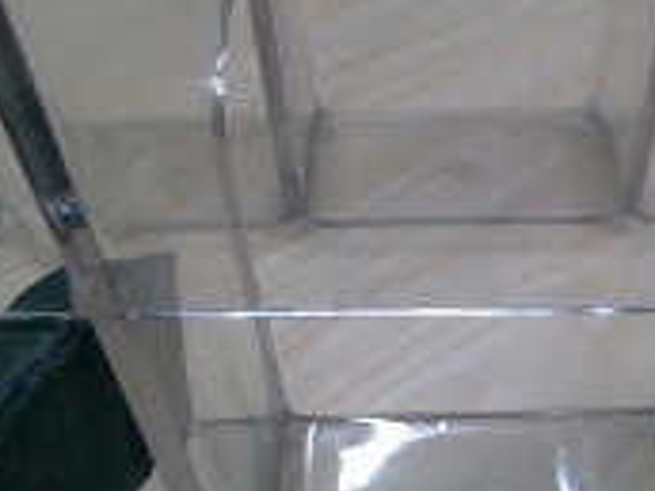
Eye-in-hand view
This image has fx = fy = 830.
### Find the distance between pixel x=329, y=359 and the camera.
Looks like 17.9 cm.

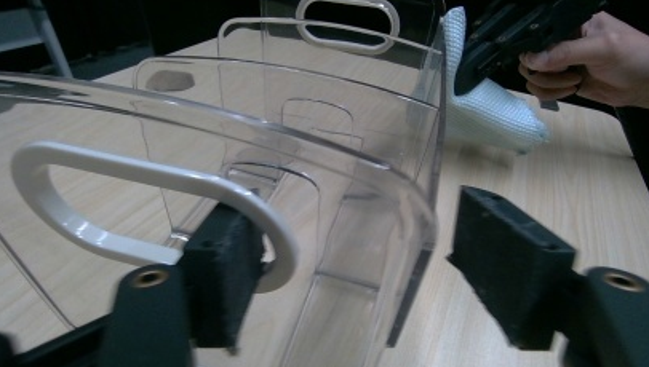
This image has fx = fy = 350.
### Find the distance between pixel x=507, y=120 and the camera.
Looks like 28.5 cm.

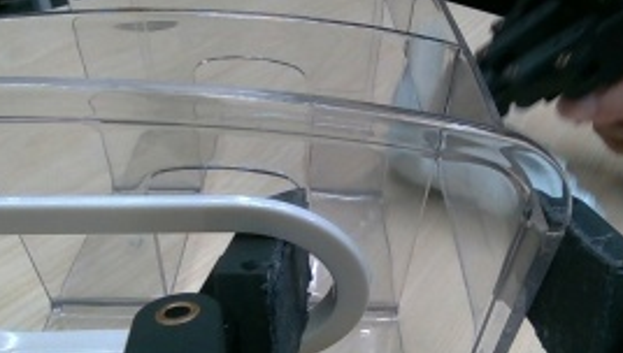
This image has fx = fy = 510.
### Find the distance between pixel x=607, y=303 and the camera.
Looks like 6.5 cm.

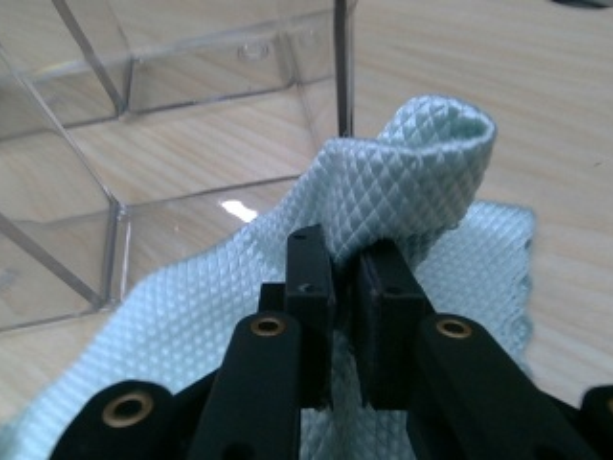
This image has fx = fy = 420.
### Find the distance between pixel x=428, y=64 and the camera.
Looks like 19.7 cm.

